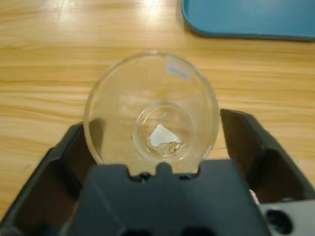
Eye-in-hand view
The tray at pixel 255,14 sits 17cm from the camera.
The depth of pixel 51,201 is 7cm.
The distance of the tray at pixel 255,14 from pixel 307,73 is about 8cm.
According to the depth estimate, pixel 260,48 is 17cm from the camera.
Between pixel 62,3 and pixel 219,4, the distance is 20cm.
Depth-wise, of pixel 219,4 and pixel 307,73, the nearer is pixel 307,73.
